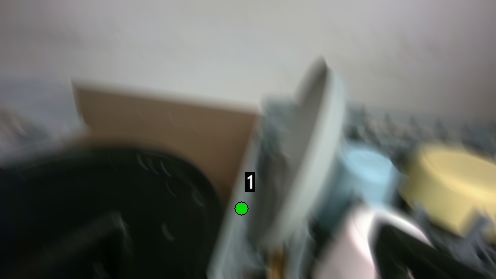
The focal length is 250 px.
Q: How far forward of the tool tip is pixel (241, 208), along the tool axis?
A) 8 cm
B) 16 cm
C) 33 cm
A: A) 8 cm
